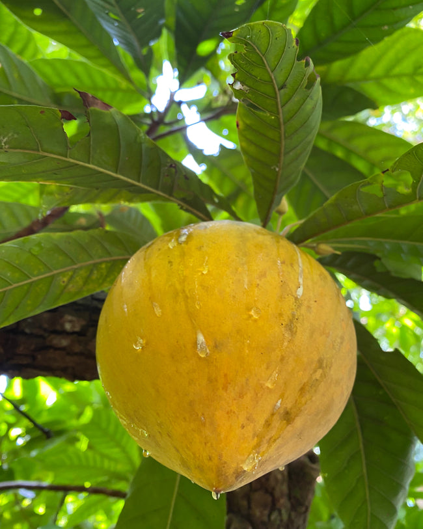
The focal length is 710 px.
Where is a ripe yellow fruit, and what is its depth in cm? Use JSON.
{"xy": [226, 351], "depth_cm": 27.1}
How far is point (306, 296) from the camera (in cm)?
29.1
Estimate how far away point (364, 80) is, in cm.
42.6
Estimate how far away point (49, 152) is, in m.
0.311
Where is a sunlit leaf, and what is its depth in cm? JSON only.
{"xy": [274, 109], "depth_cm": 32.9}
